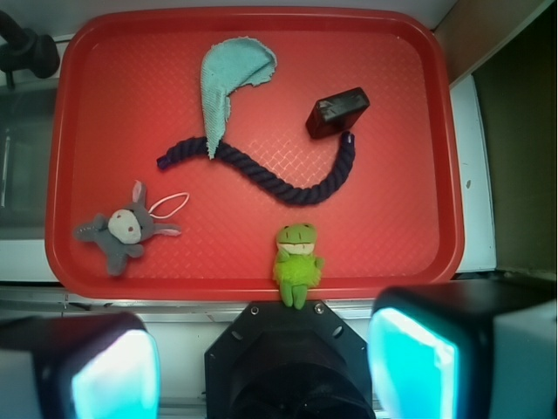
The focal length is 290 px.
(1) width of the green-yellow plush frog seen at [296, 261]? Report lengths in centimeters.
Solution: 4.5cm
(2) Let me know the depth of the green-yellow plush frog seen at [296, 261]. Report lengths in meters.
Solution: 0.261m
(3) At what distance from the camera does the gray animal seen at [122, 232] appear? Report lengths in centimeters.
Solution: 24.1cm
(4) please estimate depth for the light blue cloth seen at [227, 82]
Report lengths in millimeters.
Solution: 300mm
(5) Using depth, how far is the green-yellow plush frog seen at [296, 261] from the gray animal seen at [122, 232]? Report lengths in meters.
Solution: 0.154m
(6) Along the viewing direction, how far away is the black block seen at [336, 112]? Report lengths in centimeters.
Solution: 27.2cm
